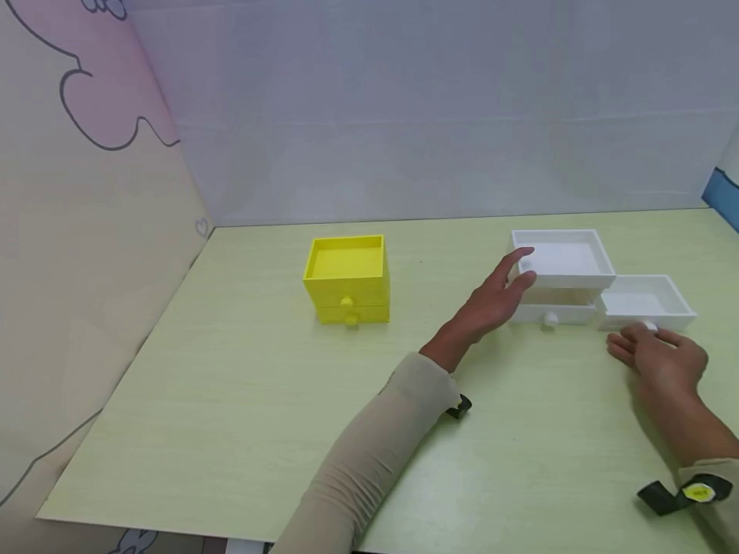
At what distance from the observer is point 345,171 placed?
0.64 m

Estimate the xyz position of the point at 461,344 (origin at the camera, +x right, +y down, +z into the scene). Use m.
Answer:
(0.108, 0.088, 0.432)

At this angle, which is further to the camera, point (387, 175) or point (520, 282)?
point (387, 175)

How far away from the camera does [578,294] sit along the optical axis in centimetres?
50.9

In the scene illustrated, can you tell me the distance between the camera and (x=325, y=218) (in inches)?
28.34

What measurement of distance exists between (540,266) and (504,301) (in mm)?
85

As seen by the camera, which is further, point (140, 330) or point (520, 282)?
point (140, 330)

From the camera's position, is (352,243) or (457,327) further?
(352,243)

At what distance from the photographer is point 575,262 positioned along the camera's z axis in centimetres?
47.9

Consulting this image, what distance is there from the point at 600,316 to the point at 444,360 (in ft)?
0.83

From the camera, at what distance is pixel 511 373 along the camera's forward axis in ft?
1.64

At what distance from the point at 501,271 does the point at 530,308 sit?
0.302ft

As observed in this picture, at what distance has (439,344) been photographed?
16.88 inches

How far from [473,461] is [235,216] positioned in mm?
670

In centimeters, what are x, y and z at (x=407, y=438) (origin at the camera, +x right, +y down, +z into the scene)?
(4.0, 19.0, 38.9)

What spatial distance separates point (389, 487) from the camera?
385 millimetres

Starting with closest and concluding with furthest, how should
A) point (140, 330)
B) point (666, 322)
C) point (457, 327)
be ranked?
point (457, 327) < point (666, 322) < point (140, 330)

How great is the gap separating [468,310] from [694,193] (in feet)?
1.83

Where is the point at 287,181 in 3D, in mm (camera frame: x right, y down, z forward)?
(-153, -197, 681)

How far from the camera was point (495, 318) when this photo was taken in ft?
1.41

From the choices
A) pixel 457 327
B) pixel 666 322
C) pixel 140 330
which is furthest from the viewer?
pixel 140 330

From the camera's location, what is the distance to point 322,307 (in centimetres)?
55.1

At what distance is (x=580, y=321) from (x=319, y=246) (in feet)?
1.29
